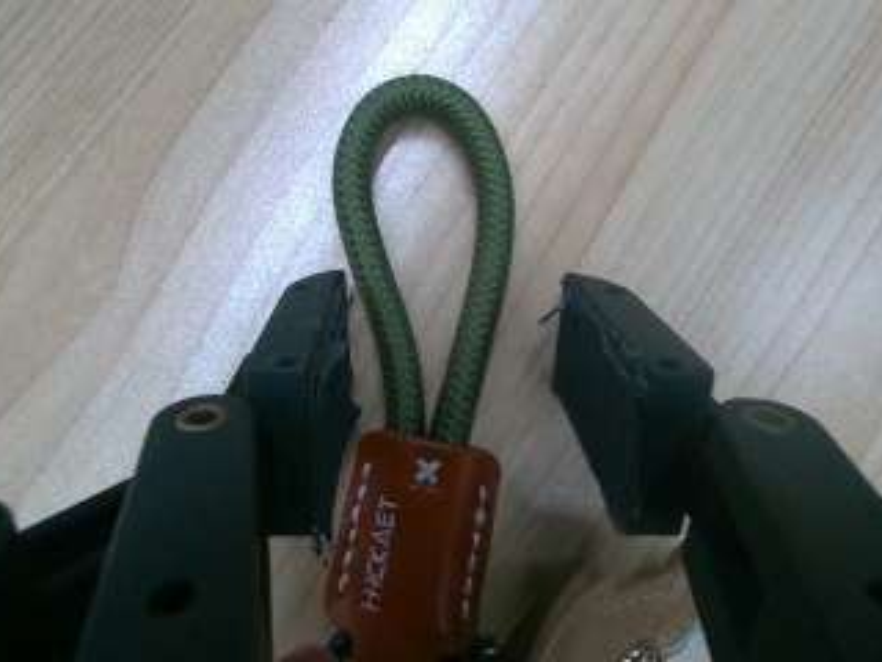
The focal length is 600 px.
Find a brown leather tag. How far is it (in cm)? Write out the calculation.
Position in the image: (412, 539)
Edges: (337, 540), (486, 567)
Apparent span = √((486 - 337)² + (567 - 540)²) = 151 px
Real span ≈ 2.5 cm
Depth = focal length · real span / apparent span = 600 · 2.5 / 151 = 9.9 cm
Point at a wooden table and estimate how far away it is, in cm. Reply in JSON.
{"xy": [84, 166], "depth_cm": 11.1}
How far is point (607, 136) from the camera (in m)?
0.117
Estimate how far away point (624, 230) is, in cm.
11.6
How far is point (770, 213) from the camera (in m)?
0.118
